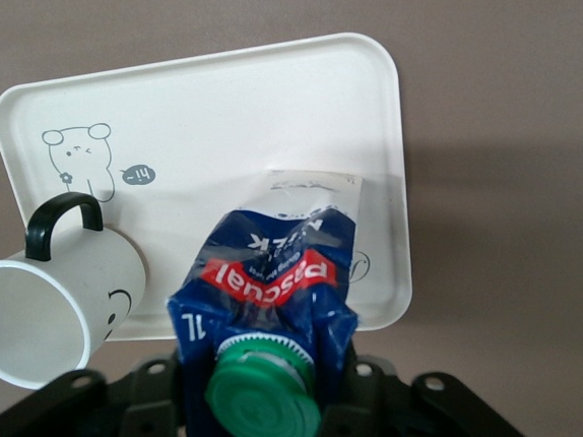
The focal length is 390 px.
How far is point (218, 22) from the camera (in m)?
0.273
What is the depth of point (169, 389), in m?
0.108
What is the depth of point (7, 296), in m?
0.284
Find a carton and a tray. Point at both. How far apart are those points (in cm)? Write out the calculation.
Carton: at (271, 274), depth ≈ 13.4 cm
Tray: at (225, 122), depth ≈ 28.9 cm
Gap across the image ≈ 9.2 cm
Depth gap = 28.9 - 13.4 = 15.5 cm
Distance = √(gap across the image² + depth gap²) = √(9.2² + 15.5²) = 18.0 cm
